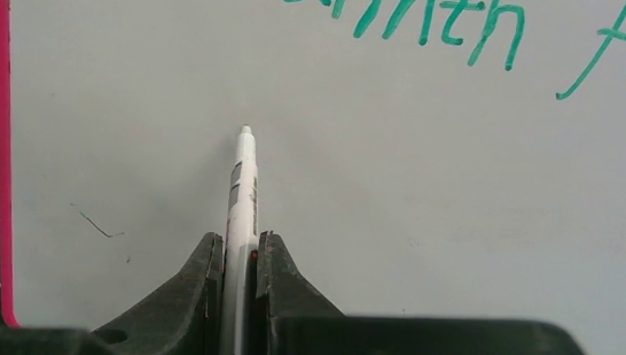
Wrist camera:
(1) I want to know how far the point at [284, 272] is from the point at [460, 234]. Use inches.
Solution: About 7.1in apart.
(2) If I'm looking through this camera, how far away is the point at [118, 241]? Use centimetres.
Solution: Around 23.5cm.
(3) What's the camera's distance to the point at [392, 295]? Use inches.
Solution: The point at [392, 295] sits about 10.9in away.
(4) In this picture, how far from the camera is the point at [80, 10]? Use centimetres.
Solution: Somewhere near 18.6cm.
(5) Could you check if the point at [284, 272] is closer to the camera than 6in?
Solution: yep
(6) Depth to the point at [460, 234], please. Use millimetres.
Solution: 265mm, roughly.
